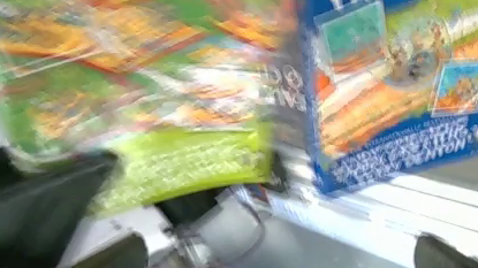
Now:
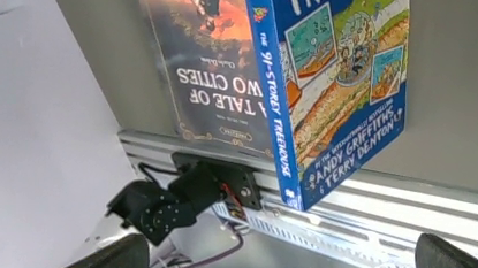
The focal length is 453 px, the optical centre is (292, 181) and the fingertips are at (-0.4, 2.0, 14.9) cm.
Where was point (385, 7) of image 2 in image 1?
[469, 16]
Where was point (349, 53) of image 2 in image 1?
[406, 57]
